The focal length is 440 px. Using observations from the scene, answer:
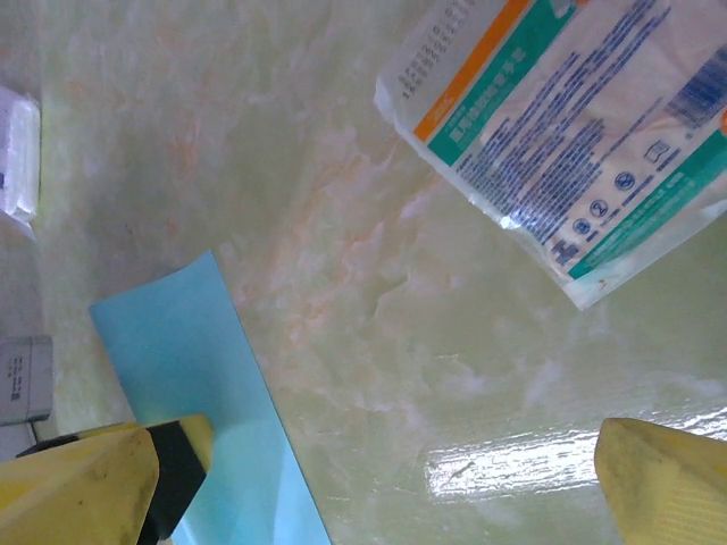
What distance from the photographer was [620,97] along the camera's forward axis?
135mm

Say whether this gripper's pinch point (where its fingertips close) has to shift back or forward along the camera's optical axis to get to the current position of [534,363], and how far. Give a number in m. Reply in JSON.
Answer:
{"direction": "forward", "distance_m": 0.081}

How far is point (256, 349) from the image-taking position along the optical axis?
0.859 ft

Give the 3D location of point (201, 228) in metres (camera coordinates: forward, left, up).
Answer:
(0.273, 0.102, 0.028)

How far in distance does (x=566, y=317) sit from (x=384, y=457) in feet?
0.378

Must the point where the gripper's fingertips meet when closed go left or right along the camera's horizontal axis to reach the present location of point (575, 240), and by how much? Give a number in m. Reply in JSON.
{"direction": "right", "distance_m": 0.070}

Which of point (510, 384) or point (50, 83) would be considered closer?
point (510, 384)

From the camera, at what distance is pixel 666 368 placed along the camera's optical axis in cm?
15.0

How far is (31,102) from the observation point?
355 millimetres

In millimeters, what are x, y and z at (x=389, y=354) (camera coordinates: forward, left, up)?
(211, -11, -39)

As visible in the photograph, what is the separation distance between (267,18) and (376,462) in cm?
23.2

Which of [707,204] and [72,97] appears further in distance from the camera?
[72,97]

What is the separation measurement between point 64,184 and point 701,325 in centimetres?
43.1

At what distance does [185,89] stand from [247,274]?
0.117m

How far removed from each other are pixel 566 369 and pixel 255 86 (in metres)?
0.202

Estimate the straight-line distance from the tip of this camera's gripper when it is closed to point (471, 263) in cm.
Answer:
10.6

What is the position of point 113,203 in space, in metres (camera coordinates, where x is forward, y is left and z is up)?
(0.325, 0.188, 0.052)

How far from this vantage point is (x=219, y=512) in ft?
1.013

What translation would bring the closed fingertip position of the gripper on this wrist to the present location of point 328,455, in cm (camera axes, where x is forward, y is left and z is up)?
(14.9, 2.3, -6.4)

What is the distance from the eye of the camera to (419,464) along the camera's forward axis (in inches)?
8.29

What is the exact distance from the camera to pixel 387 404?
0.707 feet

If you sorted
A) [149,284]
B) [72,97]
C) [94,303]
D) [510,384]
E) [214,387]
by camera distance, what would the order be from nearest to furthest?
[510,384] → [214,387] → [149,284] → [72,97] → [94,303]

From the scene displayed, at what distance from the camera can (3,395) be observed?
0.205 m

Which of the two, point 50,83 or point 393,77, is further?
point 50,83

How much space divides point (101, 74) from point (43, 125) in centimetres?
10.2

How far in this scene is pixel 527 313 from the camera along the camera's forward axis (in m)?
0.173

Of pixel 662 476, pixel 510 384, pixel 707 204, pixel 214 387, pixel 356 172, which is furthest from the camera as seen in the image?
pixel 214 387
